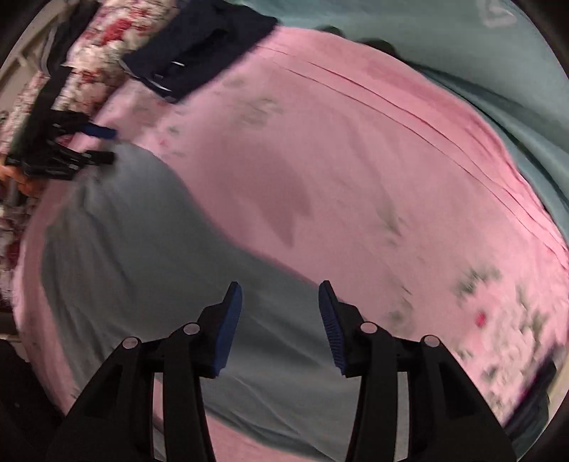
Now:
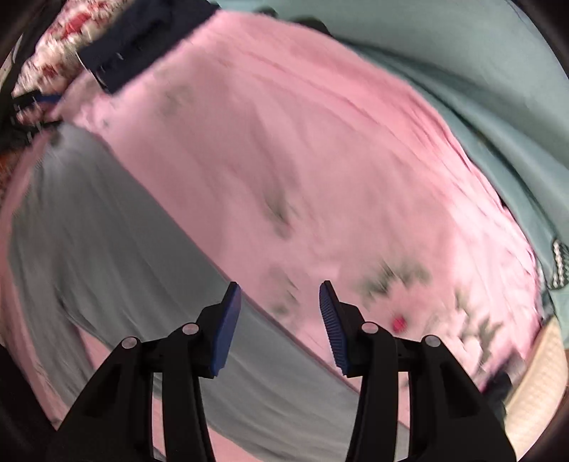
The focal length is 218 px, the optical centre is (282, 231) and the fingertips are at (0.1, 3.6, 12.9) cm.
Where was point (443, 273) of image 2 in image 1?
[508, 272]
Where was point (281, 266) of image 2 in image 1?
[397, 274]
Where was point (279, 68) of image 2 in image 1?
[359, 86]
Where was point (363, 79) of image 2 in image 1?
[433, 101]
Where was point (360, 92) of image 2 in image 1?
[431, 113]
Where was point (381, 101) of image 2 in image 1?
[449, 121]
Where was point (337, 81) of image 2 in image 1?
[411, 101]
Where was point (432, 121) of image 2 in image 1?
[491, 139]
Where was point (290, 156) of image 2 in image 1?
[391, 171]
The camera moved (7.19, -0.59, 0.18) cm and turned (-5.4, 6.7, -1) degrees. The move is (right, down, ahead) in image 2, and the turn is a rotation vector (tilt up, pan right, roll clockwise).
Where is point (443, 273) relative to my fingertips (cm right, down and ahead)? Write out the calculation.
Same point in image 1: (508, 272)
Lens distortion: too large to triangulate
Depth by eye ≈ 15.8 cm
Right of the camera ≈ 14.9 cm
Down from the camera ≈ 3.9 cm
From the fingertips = (right, down, depth) − fingertips = (14.9, 3.9, 15.8) − (0.1, 3.6, 12.9) = (14.8, 0.3, 2.9) cm
Between the fingers? no
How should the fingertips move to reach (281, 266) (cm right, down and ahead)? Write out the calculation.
Same point in image 1: (397, 274)
Lens distortion: too large to triangulate
Depth by eye ≈ 16.3 cm
Right of the camera = (x − centre x) × depth / focal length = (281 − 282) × 16.3 / 218 = -0.1 cm
Down from the camera = (y − centre y) × depth / focal length = (266 − 231) × 16.3 / 218 = 2.6 cm
From the fingertips = (right, down, depth) − fingertips = (-0.1, 2.6, 16.3) − (0.1, 3.6, 12.9) = (-0.2, -1.0, 3.4) cm
Between the fingers? no
